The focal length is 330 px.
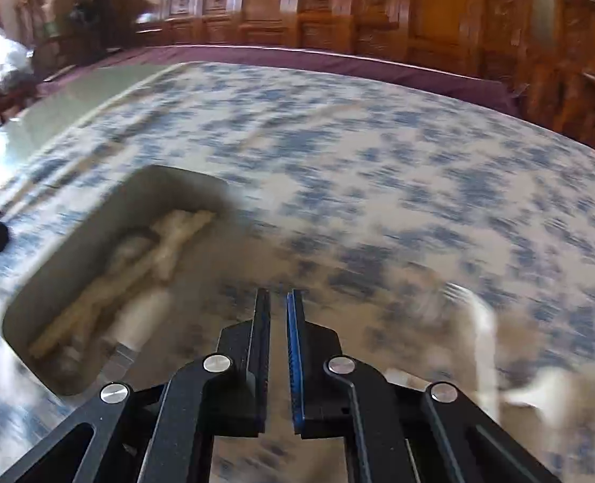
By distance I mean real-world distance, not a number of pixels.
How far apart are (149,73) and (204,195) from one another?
58.4 centimetres

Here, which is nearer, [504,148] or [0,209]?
[0,209]

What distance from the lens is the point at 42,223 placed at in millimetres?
306

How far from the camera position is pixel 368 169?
0.365m

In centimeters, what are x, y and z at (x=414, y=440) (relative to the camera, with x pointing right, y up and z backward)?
(3.0, -5.0, -6.8)

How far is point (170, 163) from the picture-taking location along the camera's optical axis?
37.8cm

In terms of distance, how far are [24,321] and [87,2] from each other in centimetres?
194.4

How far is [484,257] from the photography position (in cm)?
27.5

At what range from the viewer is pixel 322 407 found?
0.239 feet

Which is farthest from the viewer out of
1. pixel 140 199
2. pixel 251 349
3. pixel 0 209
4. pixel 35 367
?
pixel 0 209

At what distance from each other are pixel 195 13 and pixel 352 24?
0.765 m

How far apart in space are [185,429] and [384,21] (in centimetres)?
129.9

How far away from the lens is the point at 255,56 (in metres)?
1.065

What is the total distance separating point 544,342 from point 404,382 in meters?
0.135

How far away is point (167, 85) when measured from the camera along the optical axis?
22.94 inches

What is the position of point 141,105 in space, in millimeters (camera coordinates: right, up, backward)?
(-285, 248, -517)

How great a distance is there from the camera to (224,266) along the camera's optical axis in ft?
0.884

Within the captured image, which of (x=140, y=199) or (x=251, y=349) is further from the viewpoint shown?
(x=140, y=199)

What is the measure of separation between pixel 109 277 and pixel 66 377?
0.324 feet

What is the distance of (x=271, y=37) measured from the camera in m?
1.174

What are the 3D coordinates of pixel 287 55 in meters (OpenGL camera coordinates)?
(-0.030, 0.668, -1.053)

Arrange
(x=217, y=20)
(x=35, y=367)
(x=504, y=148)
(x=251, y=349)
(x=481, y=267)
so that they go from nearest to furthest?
1. (x=251, y=349)
2. (x=35, y=367)
3. (x=481, y=267)
4. (x=504, y=148)
5. (x=217, y=20)

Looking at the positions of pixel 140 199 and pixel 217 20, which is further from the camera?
pixel 217 20
